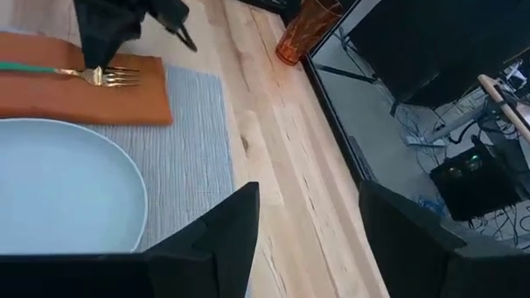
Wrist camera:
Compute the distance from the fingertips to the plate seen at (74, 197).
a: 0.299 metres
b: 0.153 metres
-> a
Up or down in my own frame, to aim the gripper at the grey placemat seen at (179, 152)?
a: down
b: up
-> a
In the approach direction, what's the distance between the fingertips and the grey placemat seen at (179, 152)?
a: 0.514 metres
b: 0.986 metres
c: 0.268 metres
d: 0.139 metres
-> c
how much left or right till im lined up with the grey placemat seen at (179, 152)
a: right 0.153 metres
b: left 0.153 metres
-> b
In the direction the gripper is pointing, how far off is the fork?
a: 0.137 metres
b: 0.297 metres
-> b
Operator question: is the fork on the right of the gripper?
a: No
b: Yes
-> a
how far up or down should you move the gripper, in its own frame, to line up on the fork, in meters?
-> Up 0.004 metres
